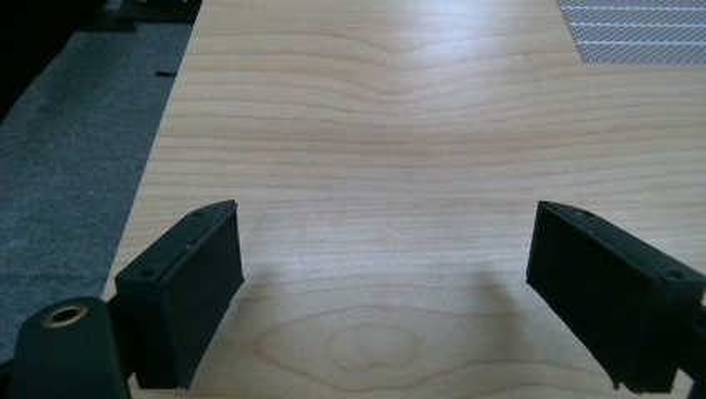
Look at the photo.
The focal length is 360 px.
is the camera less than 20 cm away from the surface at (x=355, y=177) Yes.
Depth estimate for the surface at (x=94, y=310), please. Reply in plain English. It's roughly 6.1 cm from the lens.
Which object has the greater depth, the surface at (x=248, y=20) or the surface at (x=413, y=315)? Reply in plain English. The surface at (x=248, y=20) is more distant.
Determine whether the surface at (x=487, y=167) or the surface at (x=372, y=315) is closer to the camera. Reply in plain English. The surface at (x=372, y=315) is the nearer one.
